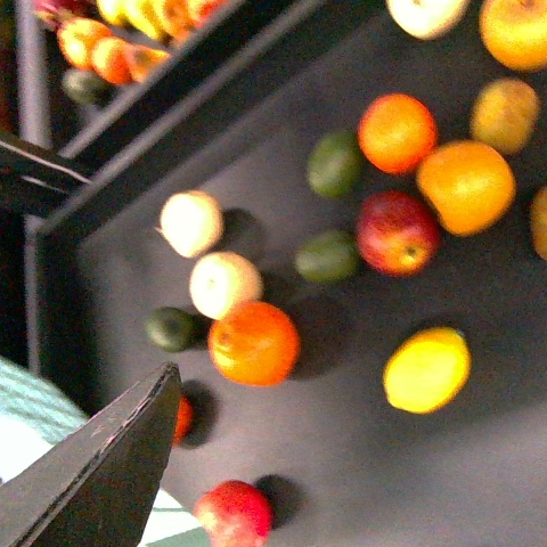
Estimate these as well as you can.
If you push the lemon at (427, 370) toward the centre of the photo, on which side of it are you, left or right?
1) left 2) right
2)
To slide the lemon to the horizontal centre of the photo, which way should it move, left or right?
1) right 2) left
2)
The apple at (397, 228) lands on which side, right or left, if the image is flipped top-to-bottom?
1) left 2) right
2)
